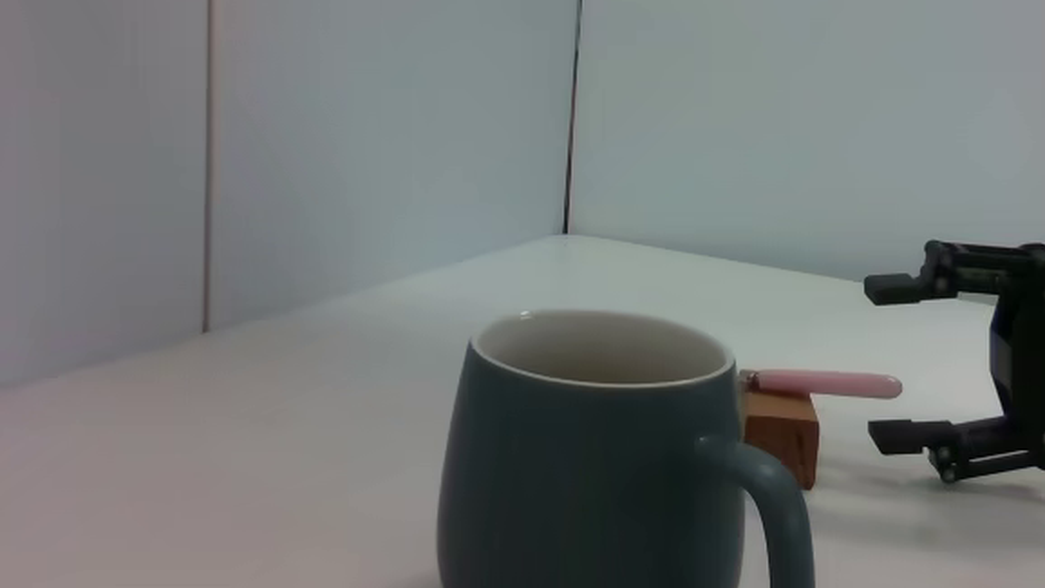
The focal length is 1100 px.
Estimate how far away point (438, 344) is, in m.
0.61
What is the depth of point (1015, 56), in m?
0.79
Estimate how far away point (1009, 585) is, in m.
0.38
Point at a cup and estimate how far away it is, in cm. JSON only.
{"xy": [597, 469], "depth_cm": 28.5}
